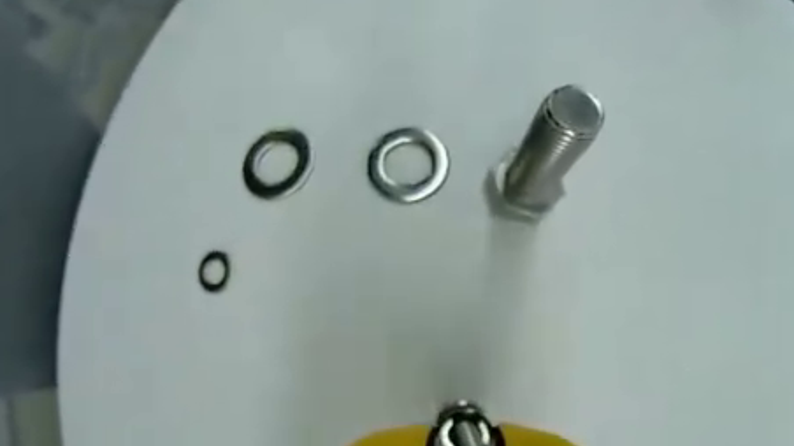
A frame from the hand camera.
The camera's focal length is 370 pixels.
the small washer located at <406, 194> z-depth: 15.4 cm
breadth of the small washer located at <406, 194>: 3.4 cm
